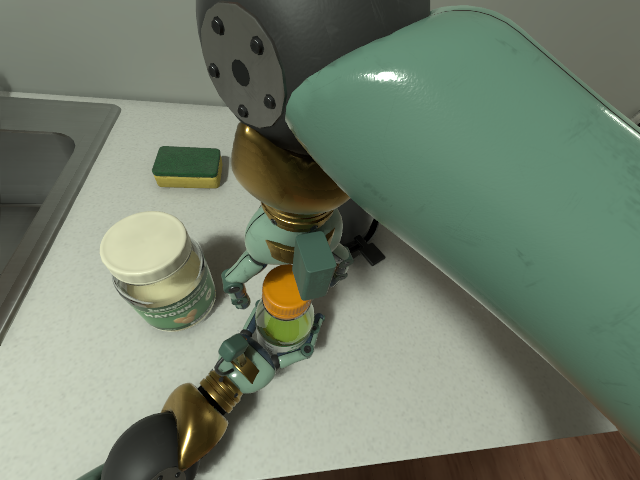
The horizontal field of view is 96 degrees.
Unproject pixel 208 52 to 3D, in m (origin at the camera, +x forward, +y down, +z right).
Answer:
(0.075, -0.049, -0.029)

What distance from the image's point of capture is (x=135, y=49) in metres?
0.513

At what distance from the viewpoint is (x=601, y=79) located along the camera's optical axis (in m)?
0.647

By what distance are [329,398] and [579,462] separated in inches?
57.06

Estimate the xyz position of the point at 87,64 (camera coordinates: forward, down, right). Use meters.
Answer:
(0.524, -0.317, -0.420)

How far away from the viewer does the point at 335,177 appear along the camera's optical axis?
80 millimetres

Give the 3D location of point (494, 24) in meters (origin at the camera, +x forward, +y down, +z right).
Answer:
(0.061, -0.045, 0.036)

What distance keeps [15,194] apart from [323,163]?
798mm

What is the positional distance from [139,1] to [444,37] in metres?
0.610

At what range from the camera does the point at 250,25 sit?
0.063 meters

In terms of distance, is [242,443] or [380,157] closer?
[380,157]

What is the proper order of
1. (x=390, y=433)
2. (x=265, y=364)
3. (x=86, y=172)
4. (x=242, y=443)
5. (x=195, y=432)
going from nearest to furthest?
(x=195, y=432) < (x=265, y=364) < (x=242, y=443) < (x=390, y=433) < (x=86, y=172)

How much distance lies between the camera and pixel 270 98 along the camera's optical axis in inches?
2.82

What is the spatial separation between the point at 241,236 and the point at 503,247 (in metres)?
0.396

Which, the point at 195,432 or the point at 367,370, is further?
the point at 367,370

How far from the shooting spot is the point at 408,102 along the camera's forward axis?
6.0cm

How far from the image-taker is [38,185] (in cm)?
57.3

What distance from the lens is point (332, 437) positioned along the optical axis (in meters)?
0.300

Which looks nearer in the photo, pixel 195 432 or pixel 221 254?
pixel 195 432

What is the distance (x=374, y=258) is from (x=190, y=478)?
0.936 feet

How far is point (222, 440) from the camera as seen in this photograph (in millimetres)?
286

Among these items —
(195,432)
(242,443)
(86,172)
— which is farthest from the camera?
(86,172)

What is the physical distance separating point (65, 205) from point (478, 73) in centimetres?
53.2
